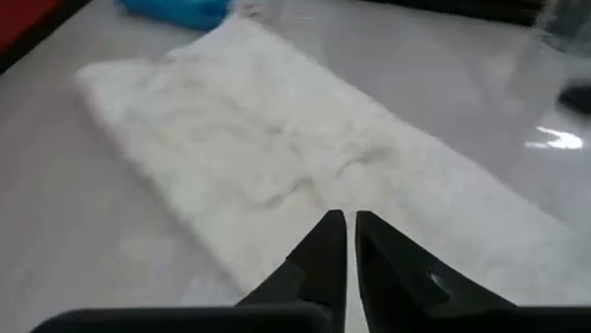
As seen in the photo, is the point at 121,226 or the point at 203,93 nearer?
the point at 121,226

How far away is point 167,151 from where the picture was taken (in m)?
0.364

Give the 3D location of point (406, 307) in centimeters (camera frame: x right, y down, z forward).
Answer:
(1.8, 2.3, 6.2)

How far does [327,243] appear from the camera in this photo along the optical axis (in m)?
0.083

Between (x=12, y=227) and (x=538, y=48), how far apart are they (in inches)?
25.69

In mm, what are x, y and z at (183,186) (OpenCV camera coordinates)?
(-96, 17, 337)

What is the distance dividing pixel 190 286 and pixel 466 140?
11.79 inches

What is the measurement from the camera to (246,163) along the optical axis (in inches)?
13.98

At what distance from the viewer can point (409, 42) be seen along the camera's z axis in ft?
1.716

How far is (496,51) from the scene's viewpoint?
0.522m

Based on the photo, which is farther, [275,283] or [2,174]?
[2,174]

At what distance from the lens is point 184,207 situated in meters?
0.322

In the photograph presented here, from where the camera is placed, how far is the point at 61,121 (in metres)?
0.385

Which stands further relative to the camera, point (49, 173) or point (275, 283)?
point (49, 173)

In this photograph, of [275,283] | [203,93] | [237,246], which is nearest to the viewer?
[275,283]

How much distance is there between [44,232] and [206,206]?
0.122m

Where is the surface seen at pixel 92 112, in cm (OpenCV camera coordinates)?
(-20.5, -5.5, 39.7)

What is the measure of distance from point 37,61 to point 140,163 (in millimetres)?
214

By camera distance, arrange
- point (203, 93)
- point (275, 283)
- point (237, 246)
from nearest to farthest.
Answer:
point (275, 283), point (237, 246), point (203, 93)

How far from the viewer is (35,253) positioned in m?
0.291

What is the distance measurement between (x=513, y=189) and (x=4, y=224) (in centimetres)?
43.1

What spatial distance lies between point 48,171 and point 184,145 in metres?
0.116

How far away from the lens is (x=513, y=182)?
0.356 metres
